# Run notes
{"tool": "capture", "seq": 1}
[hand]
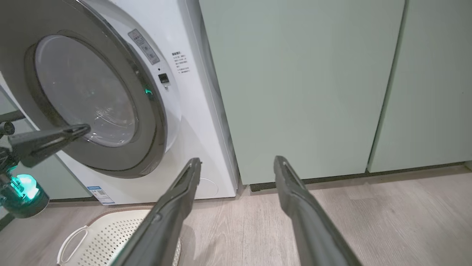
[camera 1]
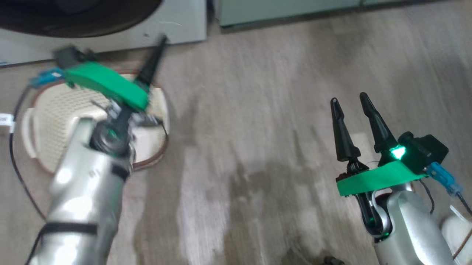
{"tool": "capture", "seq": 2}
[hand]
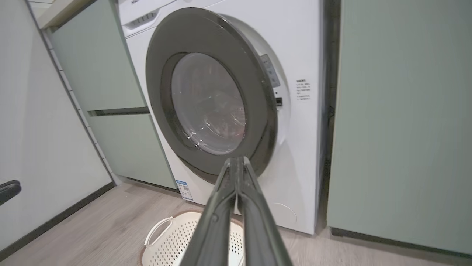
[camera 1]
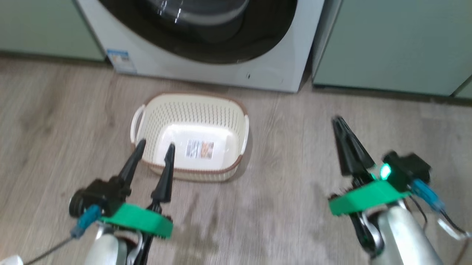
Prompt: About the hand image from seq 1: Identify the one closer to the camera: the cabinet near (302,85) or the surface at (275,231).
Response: The cabinet near (302,85)

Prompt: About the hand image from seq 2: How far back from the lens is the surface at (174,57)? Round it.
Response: Approximately 53 centimeters

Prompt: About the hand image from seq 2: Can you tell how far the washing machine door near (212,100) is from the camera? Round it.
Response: Approximately 58 centimeters

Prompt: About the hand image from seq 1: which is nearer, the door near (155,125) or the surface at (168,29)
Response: The surface at (168,29)

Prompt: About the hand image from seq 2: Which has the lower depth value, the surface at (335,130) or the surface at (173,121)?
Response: The surface at (335,130)

